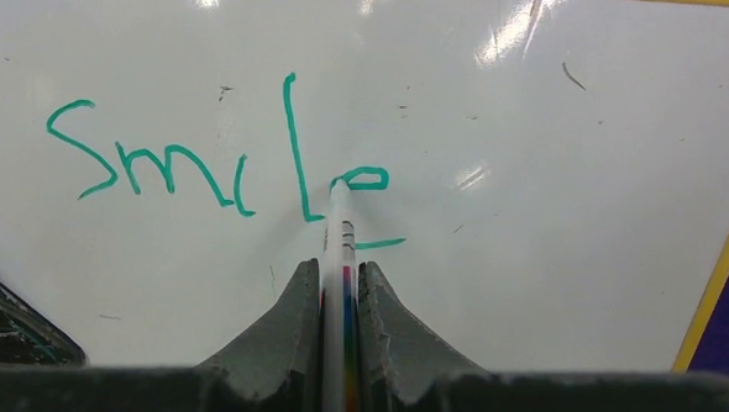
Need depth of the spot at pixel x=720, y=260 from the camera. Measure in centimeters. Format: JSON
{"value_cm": 21.7}
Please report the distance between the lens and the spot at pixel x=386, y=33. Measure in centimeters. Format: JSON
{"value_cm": 19.4}
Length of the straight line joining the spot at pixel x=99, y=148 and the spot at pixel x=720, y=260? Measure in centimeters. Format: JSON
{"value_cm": 26.0}
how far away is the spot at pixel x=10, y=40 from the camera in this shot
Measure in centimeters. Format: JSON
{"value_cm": 20.7}
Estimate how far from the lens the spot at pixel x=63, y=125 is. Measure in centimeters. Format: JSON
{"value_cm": 22.0}
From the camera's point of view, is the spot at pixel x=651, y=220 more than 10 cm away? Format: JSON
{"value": true}
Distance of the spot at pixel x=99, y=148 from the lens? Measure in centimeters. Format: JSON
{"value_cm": 22.3}
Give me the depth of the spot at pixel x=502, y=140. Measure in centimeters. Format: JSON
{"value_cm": 20.5}
